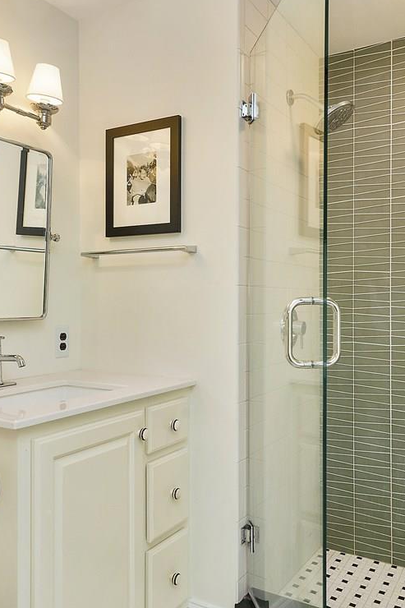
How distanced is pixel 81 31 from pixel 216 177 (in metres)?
1.00

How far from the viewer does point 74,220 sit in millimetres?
2363

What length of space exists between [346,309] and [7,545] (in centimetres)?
170

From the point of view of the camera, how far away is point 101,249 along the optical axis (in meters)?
2.34

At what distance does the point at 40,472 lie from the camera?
4.70ft

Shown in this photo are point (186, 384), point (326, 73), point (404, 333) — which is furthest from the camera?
point (404, 333)

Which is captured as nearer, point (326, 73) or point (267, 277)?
point (326, 73)

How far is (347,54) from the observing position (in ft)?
7.04

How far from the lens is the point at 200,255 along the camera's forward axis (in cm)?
207

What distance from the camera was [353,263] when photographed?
2468mm

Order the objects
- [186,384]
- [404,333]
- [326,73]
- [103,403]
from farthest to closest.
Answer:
[404,333] > [186,384] > [103,403] > [326,73]

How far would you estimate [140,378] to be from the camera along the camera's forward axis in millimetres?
2119

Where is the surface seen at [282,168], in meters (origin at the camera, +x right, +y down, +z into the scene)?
(0.24, -0.40, 1.61)

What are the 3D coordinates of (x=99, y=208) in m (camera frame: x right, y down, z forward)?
(-0.45, -0.42, 2.34)

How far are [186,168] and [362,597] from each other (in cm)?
182

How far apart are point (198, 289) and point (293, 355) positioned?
67cm

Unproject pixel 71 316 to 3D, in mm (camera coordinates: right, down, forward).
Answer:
(-568, 55, 2343)

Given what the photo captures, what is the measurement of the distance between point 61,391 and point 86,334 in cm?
38

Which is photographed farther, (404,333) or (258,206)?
(404,333)

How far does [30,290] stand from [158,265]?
51 cm

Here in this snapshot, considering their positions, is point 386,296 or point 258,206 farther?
point 386,296

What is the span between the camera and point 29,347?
214 cm

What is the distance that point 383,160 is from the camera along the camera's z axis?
2.41 metres
